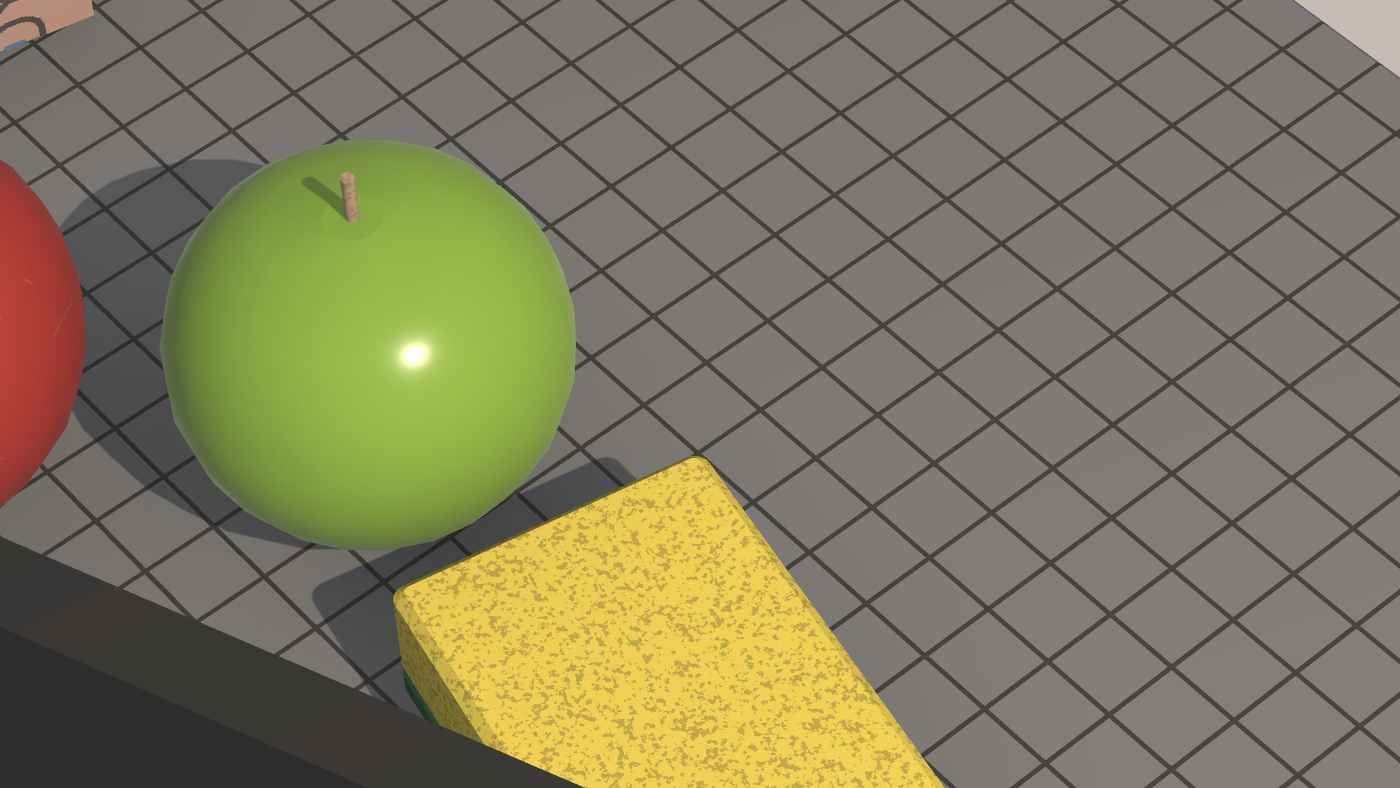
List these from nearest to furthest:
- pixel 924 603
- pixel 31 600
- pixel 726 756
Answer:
pixel 31 600, pixel 726 756, pixel 924 603

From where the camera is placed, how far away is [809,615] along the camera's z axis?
0.708 metres

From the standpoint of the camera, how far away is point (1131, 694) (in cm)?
73.1

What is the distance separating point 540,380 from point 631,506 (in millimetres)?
27

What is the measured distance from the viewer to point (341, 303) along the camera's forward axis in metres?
0.707

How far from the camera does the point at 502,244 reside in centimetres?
72.2

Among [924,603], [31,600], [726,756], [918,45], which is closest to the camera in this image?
[31,600]

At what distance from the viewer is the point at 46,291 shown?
727 millimetres

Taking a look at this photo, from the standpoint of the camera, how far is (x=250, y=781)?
1.950 feet

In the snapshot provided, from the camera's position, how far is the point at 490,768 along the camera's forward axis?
580mm

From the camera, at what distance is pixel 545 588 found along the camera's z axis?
2.341ft

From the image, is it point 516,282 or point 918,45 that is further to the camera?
point 918,45

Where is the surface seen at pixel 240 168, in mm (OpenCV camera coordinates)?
(-90, -44, 816)

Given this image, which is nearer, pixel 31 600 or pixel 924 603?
pixel 31 600

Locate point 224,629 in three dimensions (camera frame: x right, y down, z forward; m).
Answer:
(-0.085, 0.042, 0.745)

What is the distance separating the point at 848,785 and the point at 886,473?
0.093 m

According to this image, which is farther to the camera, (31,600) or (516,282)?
(516,282)

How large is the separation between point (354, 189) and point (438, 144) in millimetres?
111

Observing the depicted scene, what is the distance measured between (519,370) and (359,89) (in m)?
0.130

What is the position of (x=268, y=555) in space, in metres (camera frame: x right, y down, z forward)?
(-0.079, 0.029, 0.755)

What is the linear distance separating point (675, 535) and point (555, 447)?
57 mm

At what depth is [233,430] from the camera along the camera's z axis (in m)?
0.716
